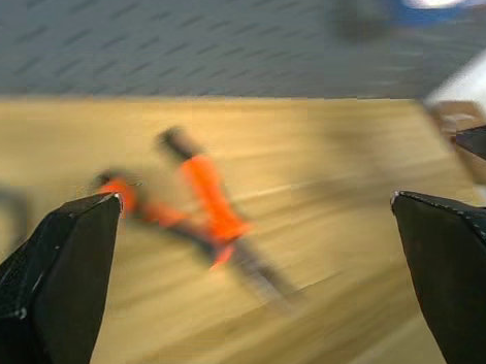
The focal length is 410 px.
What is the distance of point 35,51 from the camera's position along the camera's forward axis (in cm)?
23.4

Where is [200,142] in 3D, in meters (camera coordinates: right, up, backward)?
(-0.036, 0.033, -0.342)

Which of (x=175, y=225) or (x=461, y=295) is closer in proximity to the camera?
(x=461, y=295)

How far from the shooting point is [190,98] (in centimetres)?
34.1

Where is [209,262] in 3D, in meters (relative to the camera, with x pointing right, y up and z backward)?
(-0.023, -0.056, -0.284)

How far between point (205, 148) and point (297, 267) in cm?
12.4

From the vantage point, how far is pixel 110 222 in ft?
0.328

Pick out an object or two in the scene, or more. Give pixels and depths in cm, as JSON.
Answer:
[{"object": "pliers", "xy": [220, 212], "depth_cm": 29.3}]

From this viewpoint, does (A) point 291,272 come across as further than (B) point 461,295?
Yes

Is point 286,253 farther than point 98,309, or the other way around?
point 286,253

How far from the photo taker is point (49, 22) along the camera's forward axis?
21.9 centimetres

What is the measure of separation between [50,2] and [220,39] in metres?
0.120

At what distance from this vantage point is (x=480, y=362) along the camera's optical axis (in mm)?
75

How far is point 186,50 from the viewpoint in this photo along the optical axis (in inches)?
11.26

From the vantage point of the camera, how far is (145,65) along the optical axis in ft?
0.925

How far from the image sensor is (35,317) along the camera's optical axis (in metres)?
0.061

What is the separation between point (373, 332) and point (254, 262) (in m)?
0.116

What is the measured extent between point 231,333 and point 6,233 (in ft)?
0.500
